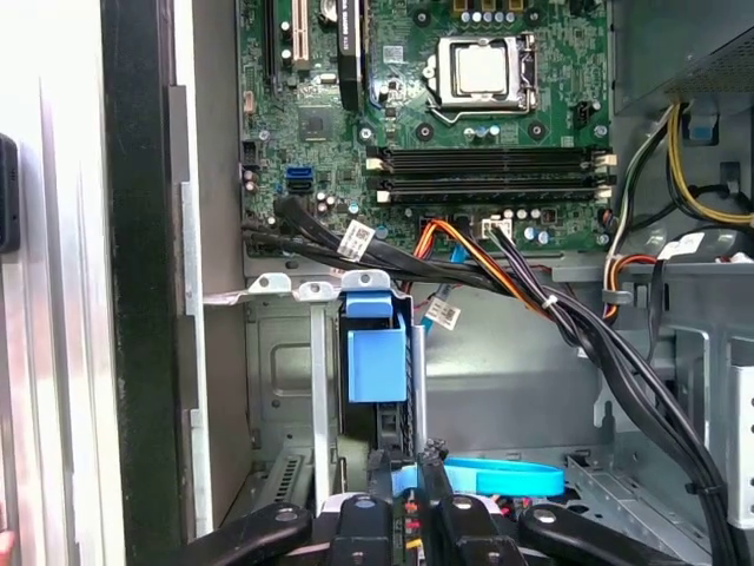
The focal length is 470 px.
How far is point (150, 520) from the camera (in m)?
0.151
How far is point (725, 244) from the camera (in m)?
0.325
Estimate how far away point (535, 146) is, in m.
0.311
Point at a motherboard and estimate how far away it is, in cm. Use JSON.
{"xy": [398, 114], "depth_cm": 30.8}
